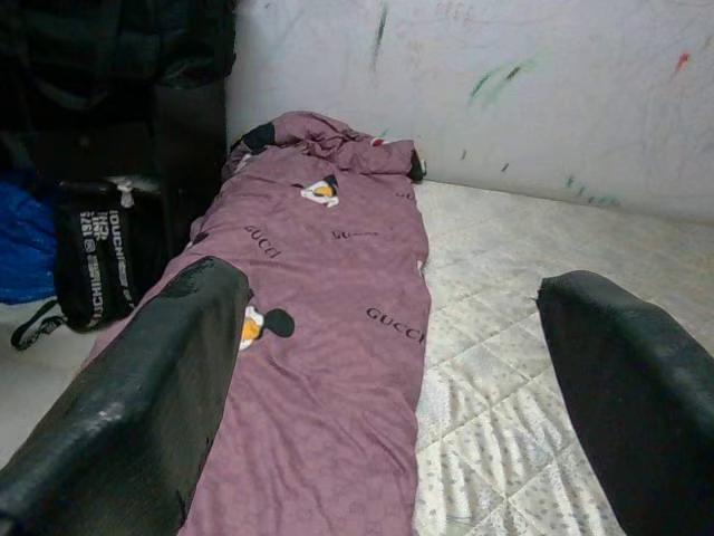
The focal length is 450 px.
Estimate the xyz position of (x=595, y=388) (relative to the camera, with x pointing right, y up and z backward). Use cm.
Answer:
(4.2, -2.2, -8.0)

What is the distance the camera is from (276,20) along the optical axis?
1.186m

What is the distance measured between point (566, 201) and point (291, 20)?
0.912 m

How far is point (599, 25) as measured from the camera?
110.8 cm

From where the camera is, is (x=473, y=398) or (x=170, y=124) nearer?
(x=473, y=398)

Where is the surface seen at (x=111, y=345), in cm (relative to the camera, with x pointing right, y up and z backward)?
(-3.5, -1.2, -6.5)

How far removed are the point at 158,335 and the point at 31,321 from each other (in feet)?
4.522

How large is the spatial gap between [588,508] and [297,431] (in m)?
0.346

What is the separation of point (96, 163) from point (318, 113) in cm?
58.4

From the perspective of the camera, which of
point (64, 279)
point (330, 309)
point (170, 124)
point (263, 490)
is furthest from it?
point (64, 279)

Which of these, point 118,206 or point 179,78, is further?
point 118,206

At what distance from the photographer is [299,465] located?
0.496m

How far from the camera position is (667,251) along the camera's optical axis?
1122mm

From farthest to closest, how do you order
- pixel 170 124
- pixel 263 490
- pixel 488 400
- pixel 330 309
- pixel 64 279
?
pixel 64 279 > pixel 170 124 > pixel 330 309 > pixel 488 400 > pixel 263 490

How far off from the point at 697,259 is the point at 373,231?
81.7 cm

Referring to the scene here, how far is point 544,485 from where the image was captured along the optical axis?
1.769 ft

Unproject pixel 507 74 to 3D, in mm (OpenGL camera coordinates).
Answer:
(394, 494, -1188)

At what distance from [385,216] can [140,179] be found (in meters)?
0.574

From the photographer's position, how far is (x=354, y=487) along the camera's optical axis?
0.480m

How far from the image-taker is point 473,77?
120.0cm

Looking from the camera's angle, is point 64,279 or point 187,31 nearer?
point 187,31

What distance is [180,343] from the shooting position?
0.067 m

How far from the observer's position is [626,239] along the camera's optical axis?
1.154 m
